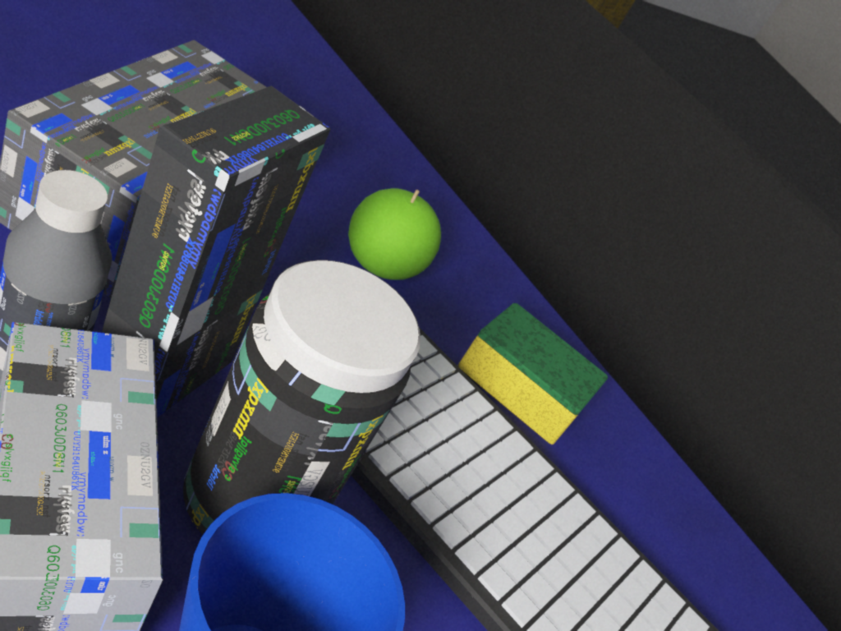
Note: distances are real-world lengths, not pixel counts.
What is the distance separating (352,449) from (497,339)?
0.23 metres

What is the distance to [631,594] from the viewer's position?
1.763 ft

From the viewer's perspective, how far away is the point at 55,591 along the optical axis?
1.128 feet

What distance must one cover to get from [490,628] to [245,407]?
19.7 centimetres

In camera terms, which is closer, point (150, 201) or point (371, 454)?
point (150, 201)

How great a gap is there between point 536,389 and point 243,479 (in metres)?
0.26

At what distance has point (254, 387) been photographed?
39.5cm

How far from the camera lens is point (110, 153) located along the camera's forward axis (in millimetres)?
521

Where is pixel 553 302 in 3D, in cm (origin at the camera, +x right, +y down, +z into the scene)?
(16.1, -1.5, 107.1)

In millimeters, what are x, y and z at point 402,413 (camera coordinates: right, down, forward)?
(-12, 62, 565)

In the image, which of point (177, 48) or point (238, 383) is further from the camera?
point (177, 48)

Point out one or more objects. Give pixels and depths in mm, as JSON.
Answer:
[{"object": "sponge", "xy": [531, 371], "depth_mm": 614}, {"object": "jar", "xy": [304, 390], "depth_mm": 381}]

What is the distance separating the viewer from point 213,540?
367mm

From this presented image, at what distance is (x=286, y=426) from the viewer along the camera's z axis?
0.39 meters

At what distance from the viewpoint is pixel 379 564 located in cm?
39.0

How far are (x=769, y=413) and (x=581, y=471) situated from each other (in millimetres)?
351

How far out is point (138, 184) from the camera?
0.51m

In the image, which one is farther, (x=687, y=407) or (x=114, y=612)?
(x=687, y=407)
